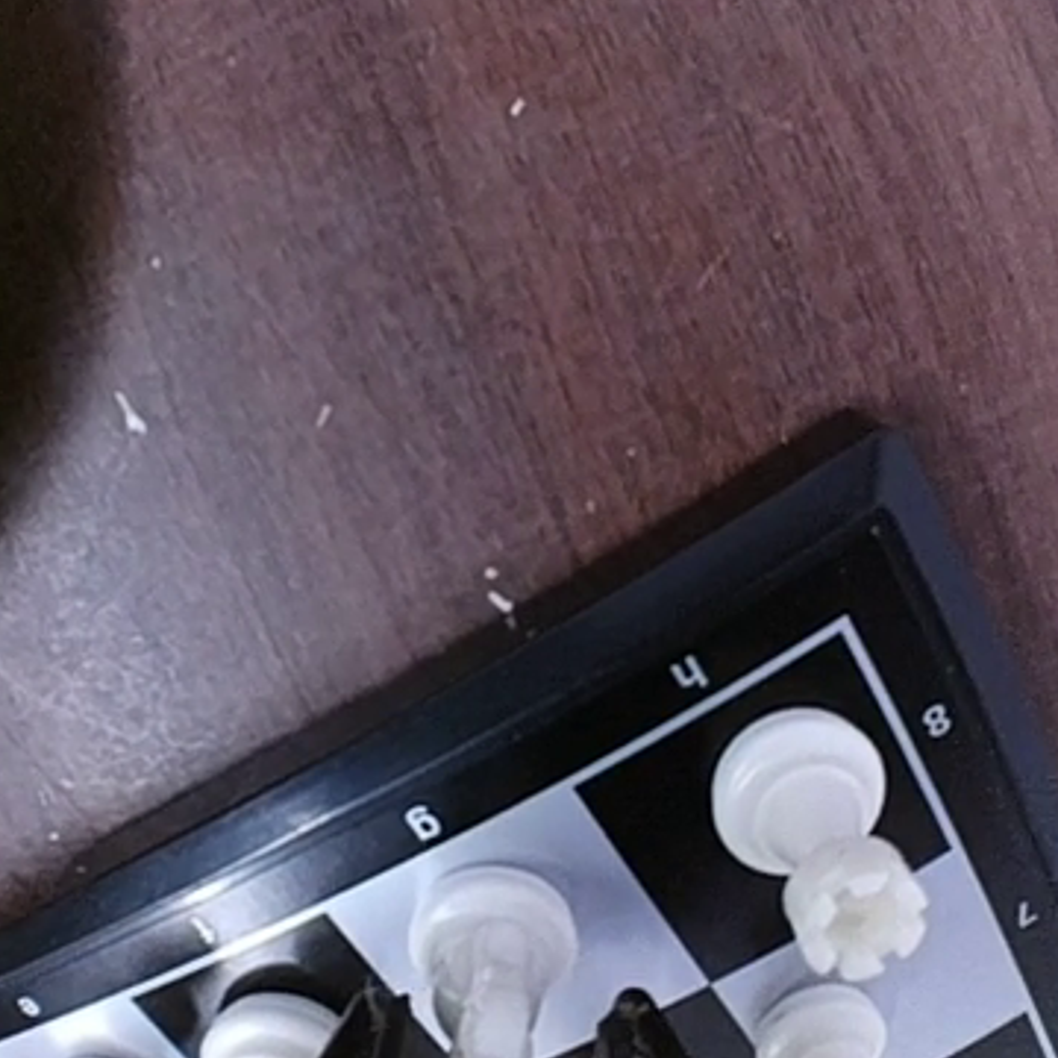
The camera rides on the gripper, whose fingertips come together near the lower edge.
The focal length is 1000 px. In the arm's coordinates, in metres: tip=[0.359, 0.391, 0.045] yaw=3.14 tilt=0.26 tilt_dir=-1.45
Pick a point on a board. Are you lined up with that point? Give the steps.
Board: pixel (562, 762)
Going straight down, the gripper lands at: (511, 890)
Gap right in the image ≈ 0.006 m
Gap up in the image ≈ 0.026 m
Image right, in the arm's axes = (cos(yaw), sin(yaw)) = (cos(3.14), sin(3.14)) = (-1.000, 0.002)
Image up, in the arm's axes = (-sin(yaw), cos(yaw)) = (-0.002, -1.000)
Move = gap right · image right + gap up · image up = 0.006 · (-1.000, 0.002) + 0.026 · (-0.002, -1.000) = (-0.006, -0.026) m
Target = tip + move = (0.359, 0.391) + (-0.006, -0.026) = (0.353, 0.365) m
Length of the move = √((-0.006)² + (-0.026)²) = 0.027 m
Lined up (within 0.02 m)? 0.027 ≥ 0.02, so no
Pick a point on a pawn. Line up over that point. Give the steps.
Pawn: pixel (821, 1035)
Going straight down, the gripper lands at: (511, 890)
Gap right in the image ≈ 0.036 m
Gap up in the image ≈ -0.010 m
Image right, in the arm's axes = (cos(yaw), sin(yaw)) = (cos(3.14), sin(3.14)) = (-1.000, 0.002)
Image up, in the arm's axes = (-sin(yaw), cos(yaw)) = (-0.002, -1.000)
Move = gap right · image right + gap up · image up = 0.036 · (-1.000, 0.002) + (-0.010) · (-0.002, -1.000) = (-0.036, 0.010) m
Target = tip + move = (0.359, 0.391) + (-0.036, 0.010) = (0.323, 0.401) m
Length of the move = √((-0.036)² + 0.010²) = 0.037 m
Already lined up (within 0.02 m)? 0.037 ≥ 0.02, so no
